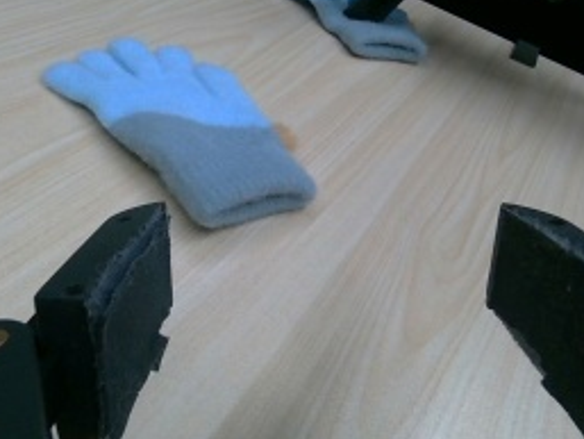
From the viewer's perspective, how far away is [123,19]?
0.285m

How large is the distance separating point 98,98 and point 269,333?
12.8cm

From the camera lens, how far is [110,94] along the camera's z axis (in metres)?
0.214

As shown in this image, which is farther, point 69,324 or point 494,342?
point 494,342

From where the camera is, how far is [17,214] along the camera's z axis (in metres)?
0.171

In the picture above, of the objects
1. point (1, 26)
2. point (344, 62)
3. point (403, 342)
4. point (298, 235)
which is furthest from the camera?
point (344, 62)

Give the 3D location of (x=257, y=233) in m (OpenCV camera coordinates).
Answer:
(-0.013, 0.005, 0.194)

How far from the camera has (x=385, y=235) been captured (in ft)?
0.693

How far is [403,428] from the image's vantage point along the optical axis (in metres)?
0.152

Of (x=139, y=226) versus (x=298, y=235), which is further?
(x=298, y=235)

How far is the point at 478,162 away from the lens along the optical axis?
0.888 ft

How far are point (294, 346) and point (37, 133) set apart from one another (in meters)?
0.137

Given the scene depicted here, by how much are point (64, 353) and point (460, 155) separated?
0.244m

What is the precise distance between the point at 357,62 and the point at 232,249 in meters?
0.190

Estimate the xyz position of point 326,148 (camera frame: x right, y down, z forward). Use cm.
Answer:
(1.7, -3.5, 24.5)

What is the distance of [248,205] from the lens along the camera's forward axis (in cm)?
19.0

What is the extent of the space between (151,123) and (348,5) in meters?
0.210

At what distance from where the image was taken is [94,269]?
7.3cm

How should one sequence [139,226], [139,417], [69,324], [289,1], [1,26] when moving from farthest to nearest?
1. [289,1]
2. [1,26]
3. [139,417]
4. [139,226]
5. [69,324]

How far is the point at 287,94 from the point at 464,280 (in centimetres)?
13.7

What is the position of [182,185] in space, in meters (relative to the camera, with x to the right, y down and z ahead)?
(-0.040, -0.013, 0.179)

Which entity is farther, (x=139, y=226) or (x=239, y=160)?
(x=239, y=160)

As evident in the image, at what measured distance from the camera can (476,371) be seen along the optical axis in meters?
0.174
